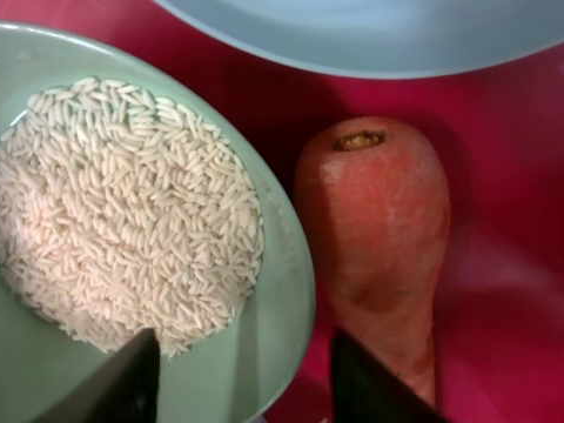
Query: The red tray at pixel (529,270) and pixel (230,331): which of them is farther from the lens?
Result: red tray at pixel (529,270)
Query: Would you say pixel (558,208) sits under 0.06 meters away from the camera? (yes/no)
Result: no
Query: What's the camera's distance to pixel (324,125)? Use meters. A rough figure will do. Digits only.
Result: 0.12
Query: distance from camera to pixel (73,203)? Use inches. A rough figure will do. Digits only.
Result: 4
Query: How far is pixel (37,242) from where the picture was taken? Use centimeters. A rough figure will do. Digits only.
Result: 12
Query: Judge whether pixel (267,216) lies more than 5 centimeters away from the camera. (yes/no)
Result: yes
